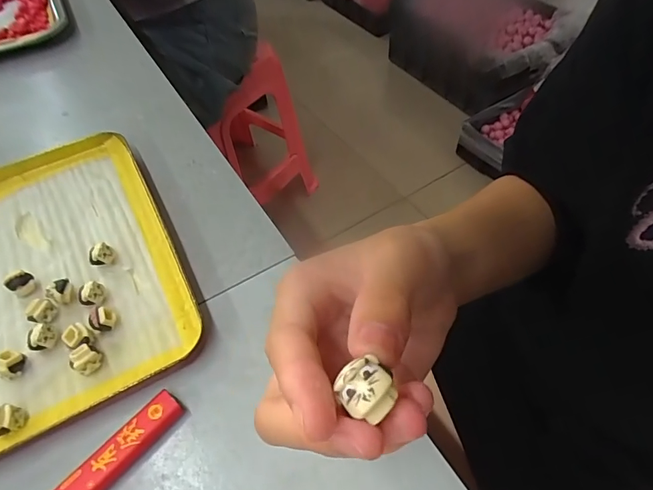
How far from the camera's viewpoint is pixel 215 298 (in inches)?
11.51

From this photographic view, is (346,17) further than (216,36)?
Yes

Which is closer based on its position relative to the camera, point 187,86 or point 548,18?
point 187,86

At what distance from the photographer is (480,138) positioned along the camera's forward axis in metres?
1.315

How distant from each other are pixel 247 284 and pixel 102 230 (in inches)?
4.77

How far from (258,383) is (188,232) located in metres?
0.132

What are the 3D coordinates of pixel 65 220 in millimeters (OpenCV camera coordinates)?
(-197, -18, 329)

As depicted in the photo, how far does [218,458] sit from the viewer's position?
234 mm

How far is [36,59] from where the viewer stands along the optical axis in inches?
19.09

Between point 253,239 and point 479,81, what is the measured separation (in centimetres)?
158.2

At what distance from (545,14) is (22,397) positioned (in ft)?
5.806

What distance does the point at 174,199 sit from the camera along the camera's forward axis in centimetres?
35.1

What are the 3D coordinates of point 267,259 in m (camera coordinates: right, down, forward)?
(-0.042, 0.010, 0.309)

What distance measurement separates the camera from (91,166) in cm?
36.6

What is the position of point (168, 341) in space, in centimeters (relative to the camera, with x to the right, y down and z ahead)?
(-9.9, 6.1, 27.2)

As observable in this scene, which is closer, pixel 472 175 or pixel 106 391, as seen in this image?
pixel 106 391

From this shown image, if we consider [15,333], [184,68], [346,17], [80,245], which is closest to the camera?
[15,333]

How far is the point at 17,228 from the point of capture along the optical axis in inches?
13.04

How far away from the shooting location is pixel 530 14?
148.0 cm

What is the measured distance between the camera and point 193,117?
1.354 ft

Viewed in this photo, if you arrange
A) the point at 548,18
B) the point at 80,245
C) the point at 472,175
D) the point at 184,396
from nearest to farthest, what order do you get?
the point at 184,396 → the point at 80,245 → the point at 472,175 → the point at 548,18

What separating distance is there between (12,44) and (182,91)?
34.0 centimetres

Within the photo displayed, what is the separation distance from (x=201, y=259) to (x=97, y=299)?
0.071 meters
